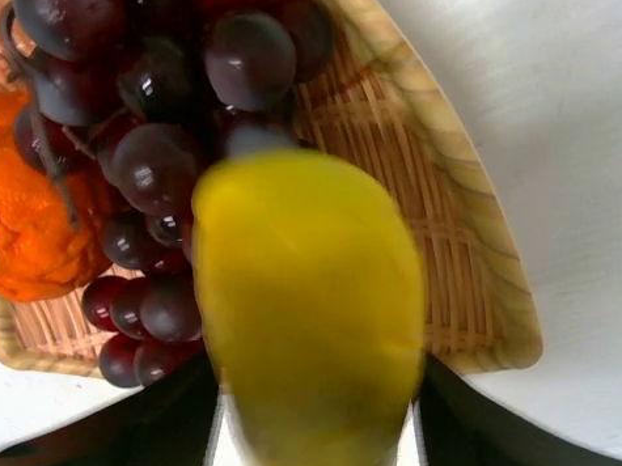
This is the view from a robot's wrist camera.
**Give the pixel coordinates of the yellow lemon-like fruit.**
x=309, y=317

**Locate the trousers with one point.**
I can't spot any trousers.

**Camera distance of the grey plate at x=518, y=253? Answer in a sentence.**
I can't spot any grey plate.

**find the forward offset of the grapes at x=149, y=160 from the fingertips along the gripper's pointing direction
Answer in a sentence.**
It's 1.7 centimetres.

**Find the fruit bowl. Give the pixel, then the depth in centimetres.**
x=457, y=238, 15.6 centimetres

